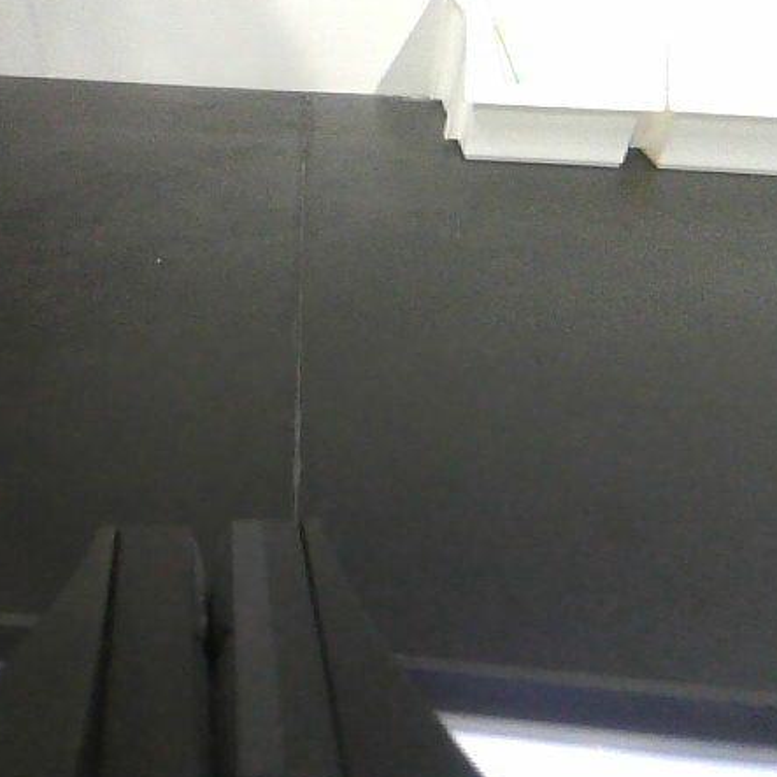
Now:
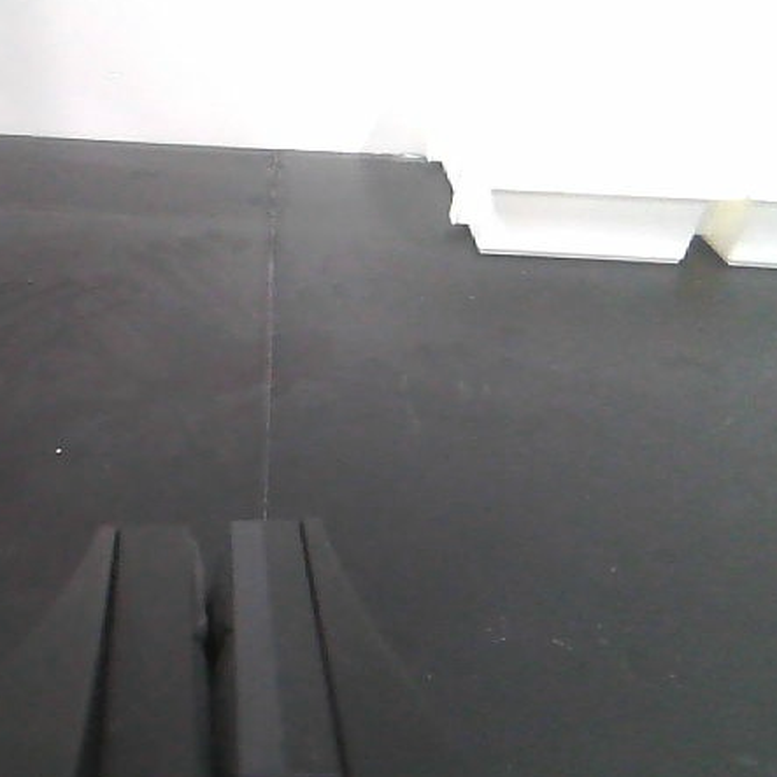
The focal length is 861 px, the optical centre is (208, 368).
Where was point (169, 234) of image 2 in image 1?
[223, 145]
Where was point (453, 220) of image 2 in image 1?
[446, 136]
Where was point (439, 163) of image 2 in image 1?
[439, 101]
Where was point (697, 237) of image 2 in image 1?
[632, 146]
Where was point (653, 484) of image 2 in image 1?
[567, 286]
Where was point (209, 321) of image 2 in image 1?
[256, 197]
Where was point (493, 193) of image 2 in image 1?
[474, 108]
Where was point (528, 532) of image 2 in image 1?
[476, 306]
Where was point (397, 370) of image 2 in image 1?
[394, 225]
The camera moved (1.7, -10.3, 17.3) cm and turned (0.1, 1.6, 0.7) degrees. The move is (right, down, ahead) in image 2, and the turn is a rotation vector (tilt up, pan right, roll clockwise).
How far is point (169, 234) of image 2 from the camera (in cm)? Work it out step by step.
Same point in image 1: (223, 145)
Lens distortion: small
Corrected for the turn = (223, 145) rotated by (-0.1, -1.6, -0.7) degrees = (196, 147)
Shift in y = 147 − 234 = -87 px
Pixels from centre = 147 − 368 = -221 px
Depth = (focal length × move down − pixels from centre × move ahead) ÷ shift = (861 × (-10.3) − (-221) × 17.3) ÷ (-87) = (-8868.3 − (-3823.3)) ÷ (-87) = -5045 ÷ (-87) = 58.0 cm
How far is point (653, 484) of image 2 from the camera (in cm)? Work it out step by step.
Same point in image 1: (567, 286)
Lens distortion: small
Corrected for the turn = (567, 286) rotated by (-0.1, -1.6, -0.7) degrees = (538, 284)
Shift in y = 284 − 484 = -200 px
Pixels from centre = 284 − 368 = -84 px
Depth = (focal length × move down − pixels from centre × move ahead) ÷ shift = (861 × (-10.3) − (-84) × 17.3) ÷ (-200) = (-8868.3 − (-1453.2)) ÷ (-200) = -7415.1 ÷ (-200) = 37.1 cm
